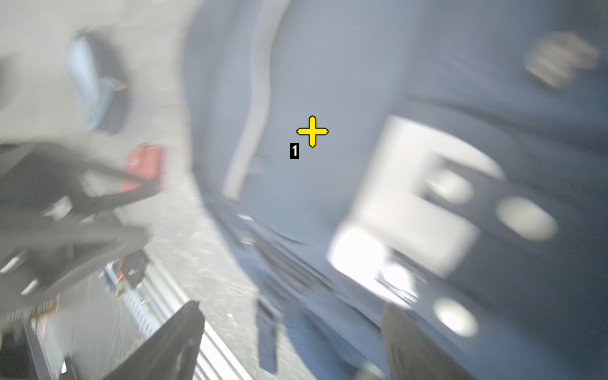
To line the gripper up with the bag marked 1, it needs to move 0.02 metres to the right.
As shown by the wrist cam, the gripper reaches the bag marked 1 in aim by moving up.
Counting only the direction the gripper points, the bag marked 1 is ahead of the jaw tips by 0.10 metres.
